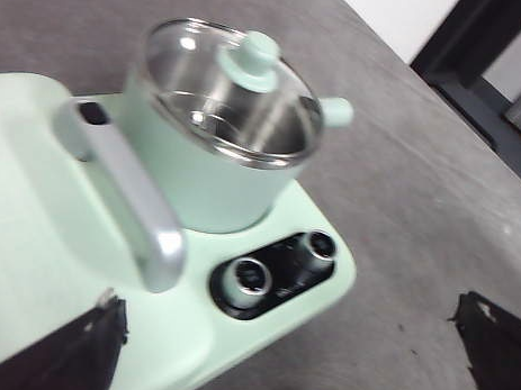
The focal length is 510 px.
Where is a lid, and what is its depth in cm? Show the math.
Pixel: (218, 80)
Opposite edges: (139, 66), (322, 119)
Size in the image = √((322 - 139)² + (119 - 66)²) = 191 px
Physical size ≈ 15.5 cm
Depth = focal length × physical size / size in the image = 510 × 15.5 / 191 = 41.4 cm
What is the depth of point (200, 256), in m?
0.388
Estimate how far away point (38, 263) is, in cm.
29.2
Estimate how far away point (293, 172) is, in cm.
38.8
